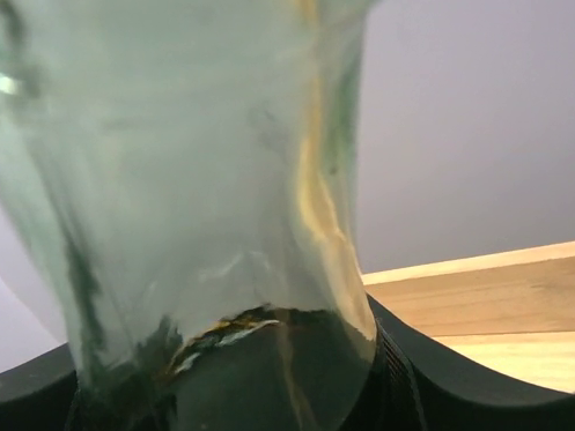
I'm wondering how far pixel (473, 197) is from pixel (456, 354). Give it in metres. It's about 0.282 meters.
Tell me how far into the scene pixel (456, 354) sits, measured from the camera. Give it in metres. It's roughly 0.089 meters from the lens.
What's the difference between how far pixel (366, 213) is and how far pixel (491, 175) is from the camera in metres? Depth difference is 0.072 meters.
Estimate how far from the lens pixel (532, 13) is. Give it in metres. About 0.274 meters from the camera.
